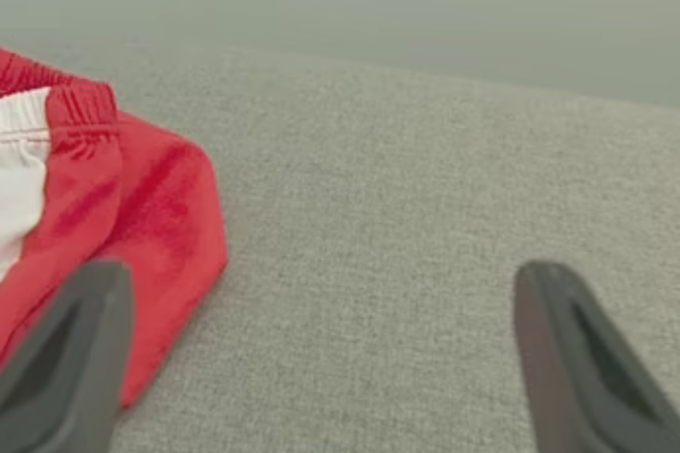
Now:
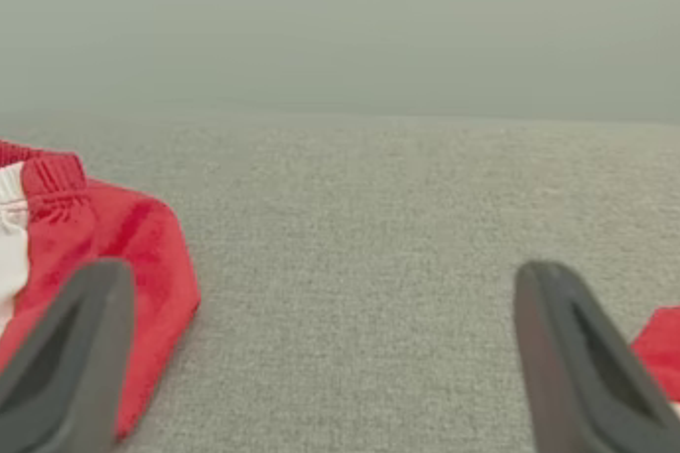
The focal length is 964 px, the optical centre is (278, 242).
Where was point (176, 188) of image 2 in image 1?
[216, 132]
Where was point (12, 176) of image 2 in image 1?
[38, 101]
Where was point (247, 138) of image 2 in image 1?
[300, 86]
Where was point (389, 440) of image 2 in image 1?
[420, 449]
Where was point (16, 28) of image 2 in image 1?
out of view
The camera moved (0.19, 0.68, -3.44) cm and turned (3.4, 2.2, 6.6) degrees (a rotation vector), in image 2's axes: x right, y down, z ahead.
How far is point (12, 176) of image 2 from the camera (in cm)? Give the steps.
Match in image 1: (38, 101)
Lens distortion: small
With the camera's turn undone = (38, 101) rotated by (-3.4, -2.2, -6.6) degrees = (-12, 188)
Parallax in x = -12 − 12 = -24 px
Pixels from centre = -12 − 278 = -290 px
Depth = (focal length × move right − pixels from centre × move ahead) / parallax = (964 × 0.19 − (-290) × (-3.44)) / (-24) = (183.16 − 997.6) / (-24) = -814.44 / (-24) = 33.9 cm
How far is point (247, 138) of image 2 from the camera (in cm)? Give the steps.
Match in image 1: (300, 86)
Lens distortion: small
With the camera's turn undone = (300, 86) rotated by (-3.4, -2.2, -6.6) degrees = (248, 145)
Parallax in y = 145 − 138 = 7 px, too small to triangulate
Depth ≈ 48.7 cm
